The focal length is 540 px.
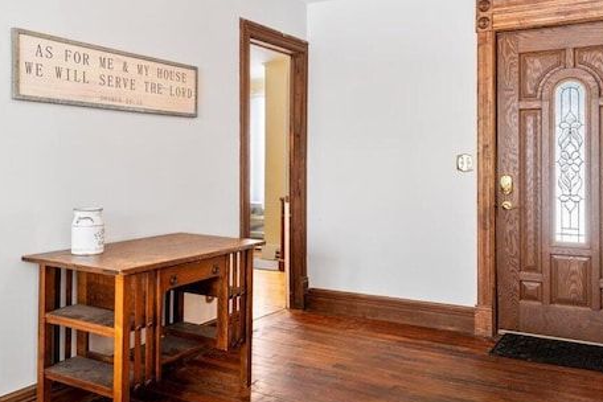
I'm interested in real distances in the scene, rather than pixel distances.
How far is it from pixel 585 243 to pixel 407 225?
1.20m

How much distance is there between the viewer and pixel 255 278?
226 inches

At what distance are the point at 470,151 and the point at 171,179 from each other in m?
2.03

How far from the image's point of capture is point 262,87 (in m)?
7.44

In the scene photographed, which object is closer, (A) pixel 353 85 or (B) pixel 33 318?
(B) pixel 33 318

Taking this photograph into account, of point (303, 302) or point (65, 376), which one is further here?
point (303, 302)

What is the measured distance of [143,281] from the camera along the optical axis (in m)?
2.28

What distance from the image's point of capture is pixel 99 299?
255 centimetres

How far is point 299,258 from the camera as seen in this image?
14.7 ft

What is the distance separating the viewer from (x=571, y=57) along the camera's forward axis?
3.46m

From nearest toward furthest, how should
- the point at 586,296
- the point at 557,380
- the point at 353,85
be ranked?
the point at 557,380
the point at 586,296
the point at 353,85

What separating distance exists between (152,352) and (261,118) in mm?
5398

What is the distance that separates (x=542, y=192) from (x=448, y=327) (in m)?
1.15

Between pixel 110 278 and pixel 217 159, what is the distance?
4.14 ft

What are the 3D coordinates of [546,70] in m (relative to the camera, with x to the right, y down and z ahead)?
(1.64, -0.87, 3.55)

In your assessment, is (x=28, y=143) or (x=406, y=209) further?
(x=406, y=209)

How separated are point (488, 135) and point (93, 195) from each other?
253 cm

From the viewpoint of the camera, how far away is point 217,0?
3538 millimetres

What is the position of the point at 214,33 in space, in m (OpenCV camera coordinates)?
(-0.56, -1.09, 3.51)

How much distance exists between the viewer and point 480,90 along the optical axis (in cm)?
368

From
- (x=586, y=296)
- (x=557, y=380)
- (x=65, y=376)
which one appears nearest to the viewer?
(x=65, y=376)

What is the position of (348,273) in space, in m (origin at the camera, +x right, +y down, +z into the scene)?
(0.38, 0.57, 4.36)

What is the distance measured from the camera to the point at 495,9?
11.9 feet
